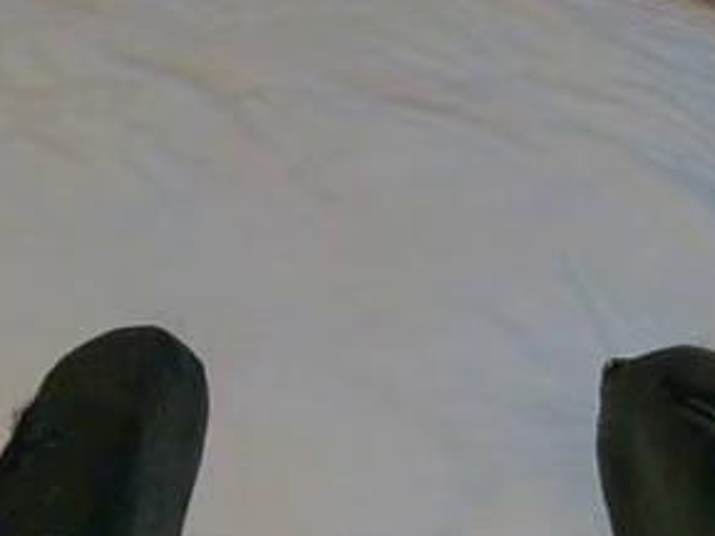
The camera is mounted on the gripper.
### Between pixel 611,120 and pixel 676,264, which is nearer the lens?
pixel 676,264

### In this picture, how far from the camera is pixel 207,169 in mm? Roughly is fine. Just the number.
505

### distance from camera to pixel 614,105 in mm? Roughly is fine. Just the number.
547

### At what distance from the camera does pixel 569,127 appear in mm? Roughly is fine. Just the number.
529

